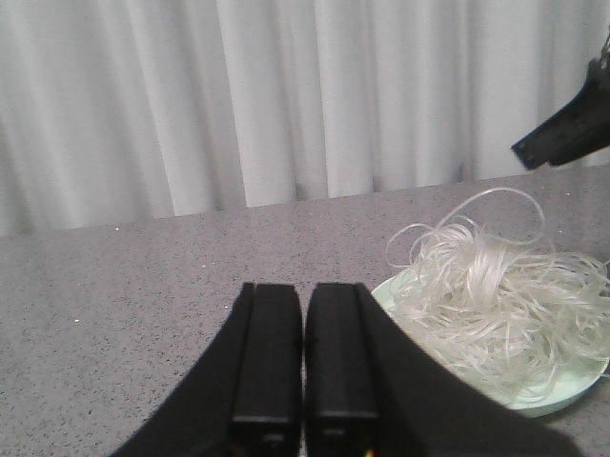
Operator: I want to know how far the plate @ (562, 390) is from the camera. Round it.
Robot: approx. 32 centimetres
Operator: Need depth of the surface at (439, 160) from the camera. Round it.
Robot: approx. 73 centimetres
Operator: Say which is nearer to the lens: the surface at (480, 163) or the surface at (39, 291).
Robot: the surface at (39, 291)
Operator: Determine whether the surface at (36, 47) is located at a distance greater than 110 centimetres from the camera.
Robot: no
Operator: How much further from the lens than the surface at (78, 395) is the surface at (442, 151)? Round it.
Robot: approx. 34 centimetres
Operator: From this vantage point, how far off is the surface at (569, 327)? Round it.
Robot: approx. 32 centimetres
